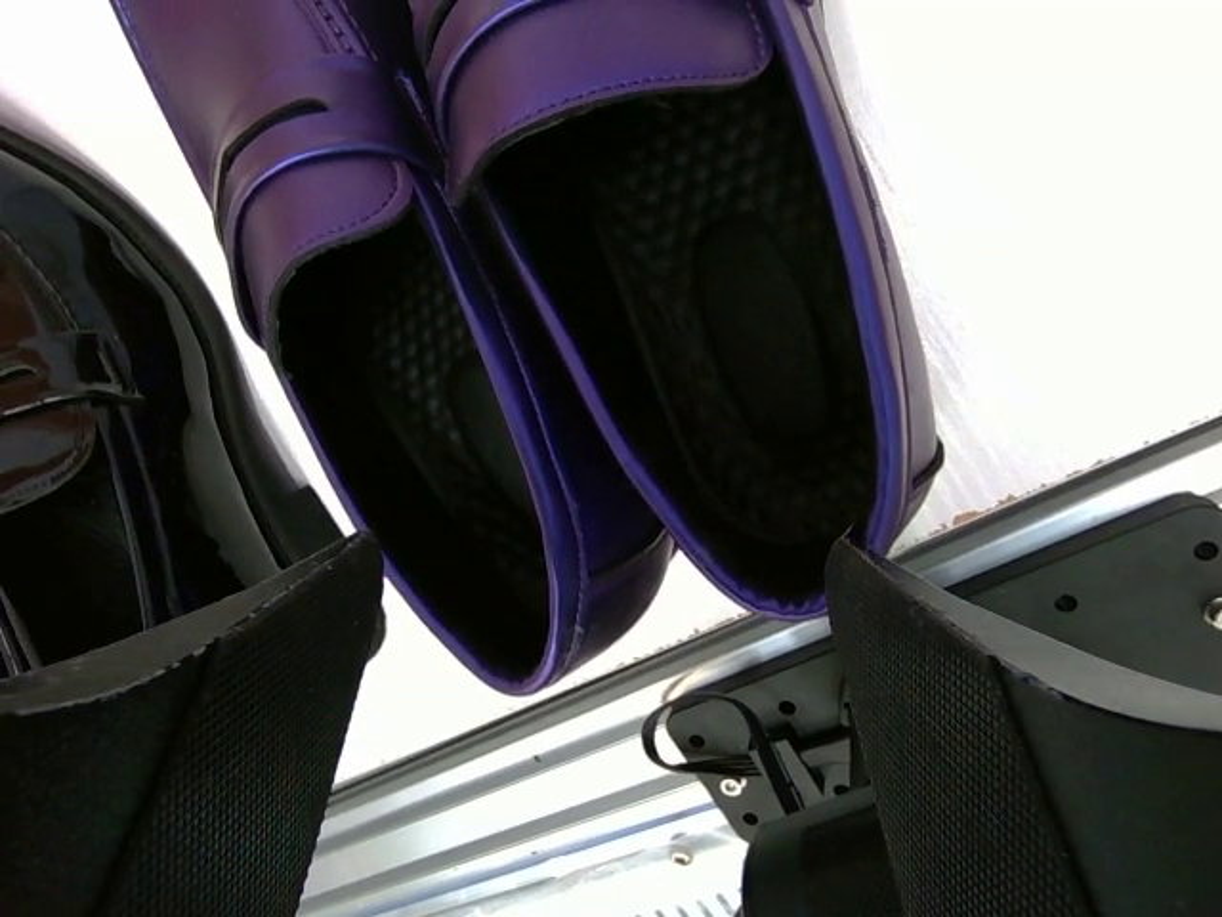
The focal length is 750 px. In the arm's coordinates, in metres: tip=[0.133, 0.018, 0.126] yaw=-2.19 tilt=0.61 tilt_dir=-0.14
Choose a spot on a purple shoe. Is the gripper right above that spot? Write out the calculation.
Purple shoe: pixel (443, 415)
Going straight down, the gripper lands at: (639, 496)
Error right in the picture ≈ -0.074 m
Error up in the picture ≈ 0.001 m
Picture right, in the arm's axes = (cos(yaw), sin(yaw)) = (cos(-2.19), sin(-2.19)) = (-0.580, -0.814)
Picture up, in the arm's axes = (-sin(yaw), cos(yaw)) = (0.814, -0.580)
Move = error right · picture right + error up · picture up = -0.074 · (-0.580, -0.814) + 0.001 · (0.814, -0.580) = (0.044, 0.060) m
New position = tip + move = (0.133, 0.018) + (0.044, 0.060) = (0.177, 0.078) m
Length of the move = √(0.044² + 0.060²) = 0.074 m
Lined up (within 0.02 m)? 0.074 ≥ 0.02, so no
